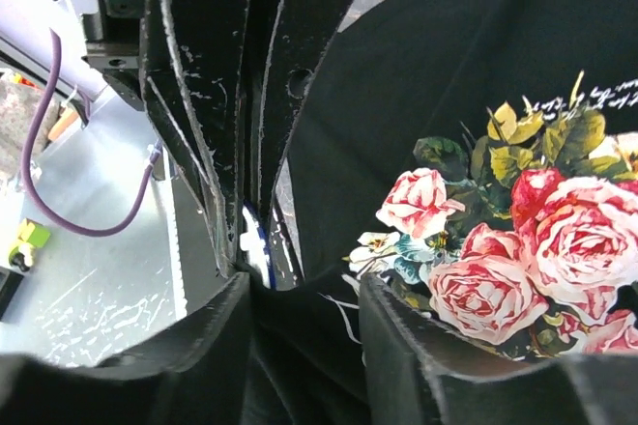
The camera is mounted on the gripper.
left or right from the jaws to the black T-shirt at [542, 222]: Right
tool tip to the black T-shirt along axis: 0.078 m
